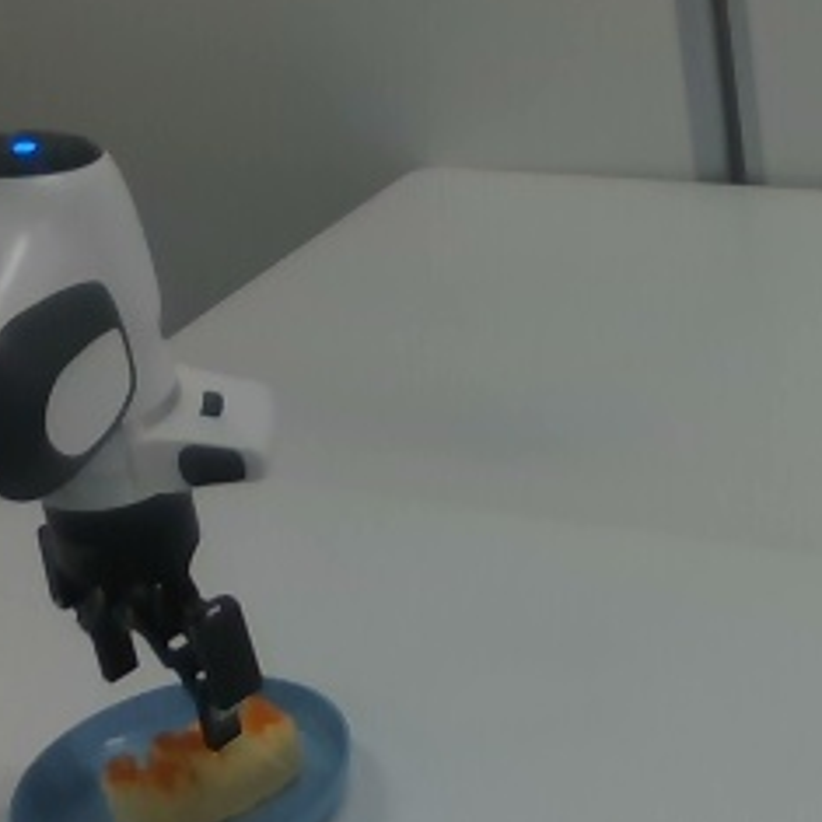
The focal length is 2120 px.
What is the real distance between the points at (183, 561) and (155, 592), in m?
0.022
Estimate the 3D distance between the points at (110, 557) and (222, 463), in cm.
8.3
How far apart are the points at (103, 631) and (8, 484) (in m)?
0.268
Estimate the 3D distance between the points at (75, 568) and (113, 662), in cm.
12.6
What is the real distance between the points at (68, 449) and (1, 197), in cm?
11.7
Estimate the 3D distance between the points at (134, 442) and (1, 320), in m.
0.126
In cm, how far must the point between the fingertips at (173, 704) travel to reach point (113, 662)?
4.5
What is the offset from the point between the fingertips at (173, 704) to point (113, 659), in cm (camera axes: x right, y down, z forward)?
-3.7, -2.6, 1.0
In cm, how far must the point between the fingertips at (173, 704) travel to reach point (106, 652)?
4.9
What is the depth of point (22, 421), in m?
0.934
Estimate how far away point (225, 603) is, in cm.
111.6
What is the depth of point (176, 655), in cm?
114.1
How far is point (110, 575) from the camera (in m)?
1.102
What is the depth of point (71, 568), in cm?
110.9
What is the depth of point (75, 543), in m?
1.093
